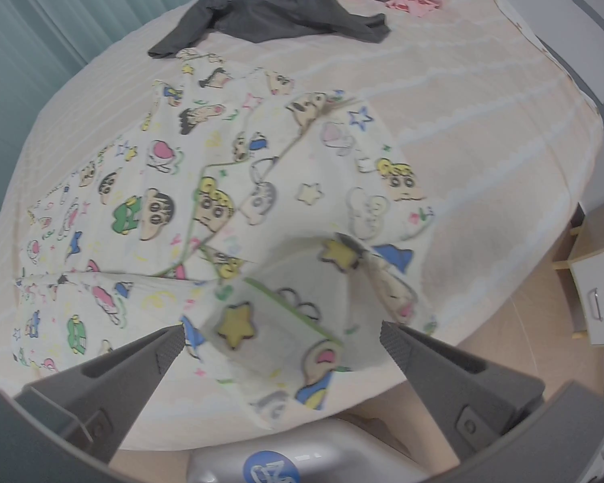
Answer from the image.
viewer distance to the spot at pixel (340, 340) = 105mm
nearer to lens (the spot at pixel (464, 302) / the spot at pixel (442, 99)) = the spot at pixel (464, 302)
direct distance the spot at pixel (464, 302)–the spot at pixel (340, 340) = 121mm
further back: the spot at pixel (196, 264) or the spot at pixel (158, 50) = the spot at pixel (158, 50)
the spot at pixel (123, 81) z distance from camera = 300mm
the spot at pixel (290, 120) range from camera = 175mm
estimated 3D distance, the spot at pixel (290, 120) to the spot at pixel (196, 264) = 154mm
